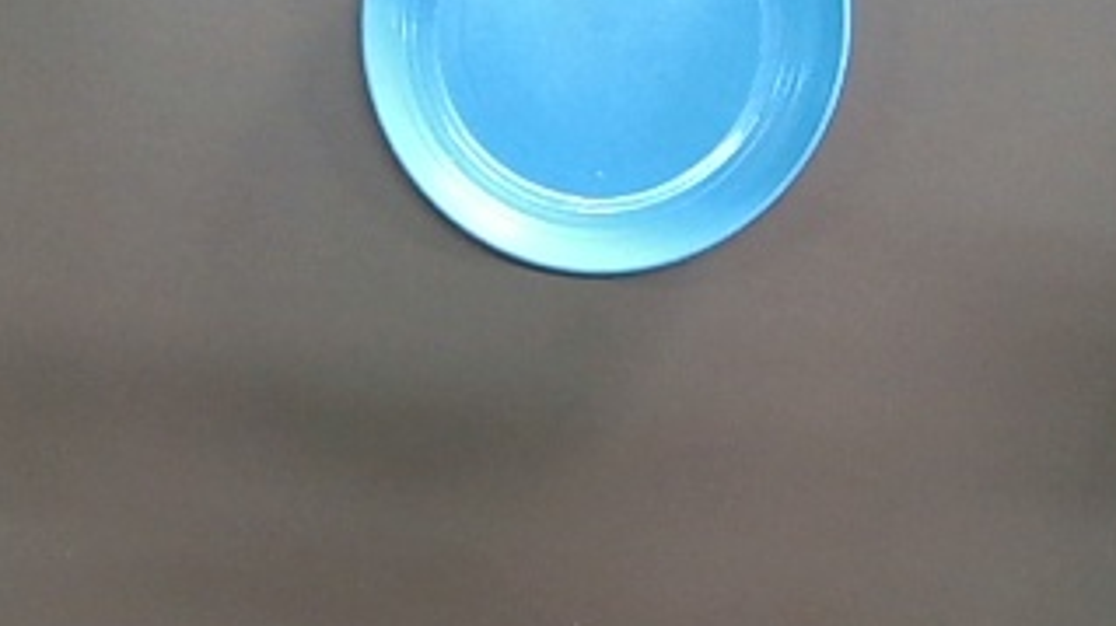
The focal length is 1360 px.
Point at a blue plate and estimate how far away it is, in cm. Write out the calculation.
Location: (610, 5)
Opposite edges: (365, 22), (848, 22)
Size in pixels = 848 − 365 = 483 px
Real size ≈ 19.7 cm
Depth = focal length × real size ÷ size in pixels = 1360 × 19.7 ÷ 483 = 55.5 cm
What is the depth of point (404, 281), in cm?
60.1
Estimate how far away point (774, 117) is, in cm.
57.0
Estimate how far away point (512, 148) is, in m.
0.582
